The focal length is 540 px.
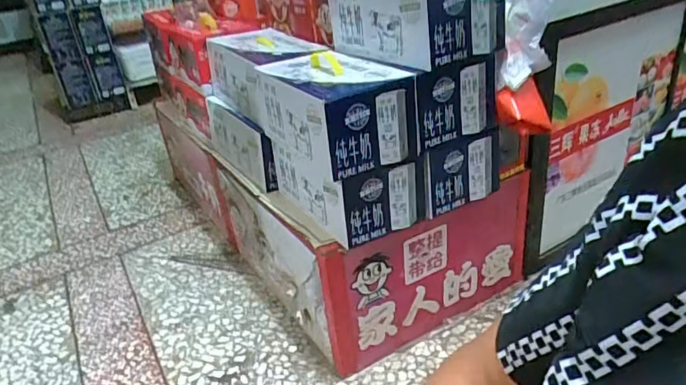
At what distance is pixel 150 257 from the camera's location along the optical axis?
61.92 inches

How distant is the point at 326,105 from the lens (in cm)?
82.4

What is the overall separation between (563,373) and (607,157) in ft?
4.282

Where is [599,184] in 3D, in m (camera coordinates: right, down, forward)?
(0.657, -0.020, 1.378)

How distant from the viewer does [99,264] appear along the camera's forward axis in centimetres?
157.4

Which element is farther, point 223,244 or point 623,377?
point 223,244

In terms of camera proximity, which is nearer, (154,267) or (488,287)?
(488,287)

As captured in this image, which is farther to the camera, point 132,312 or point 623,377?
point 132,312

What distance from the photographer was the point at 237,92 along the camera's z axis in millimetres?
1240

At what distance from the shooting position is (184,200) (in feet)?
6.265

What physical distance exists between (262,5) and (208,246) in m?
0.754

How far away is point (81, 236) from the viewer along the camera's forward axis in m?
1.744

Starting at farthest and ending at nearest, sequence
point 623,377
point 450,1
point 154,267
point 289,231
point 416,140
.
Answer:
point 154,267 → point 289,231 → point 416,140 → point 450,1 → point 623,377

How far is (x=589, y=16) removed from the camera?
1.133 meters

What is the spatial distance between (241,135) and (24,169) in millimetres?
1633

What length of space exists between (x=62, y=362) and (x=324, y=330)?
0.626 metres

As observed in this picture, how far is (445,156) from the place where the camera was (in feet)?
3.252

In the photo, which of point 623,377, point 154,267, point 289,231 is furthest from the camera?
point 154,267

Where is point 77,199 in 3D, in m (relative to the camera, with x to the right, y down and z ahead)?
(-0.989, 0.027, 2.006)

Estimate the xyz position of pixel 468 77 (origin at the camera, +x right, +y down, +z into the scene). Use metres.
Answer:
(0.220, -0.202, 0.944)

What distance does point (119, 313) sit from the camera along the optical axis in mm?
1354

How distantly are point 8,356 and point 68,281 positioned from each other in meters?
0.294

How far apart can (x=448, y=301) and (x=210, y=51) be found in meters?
0.791
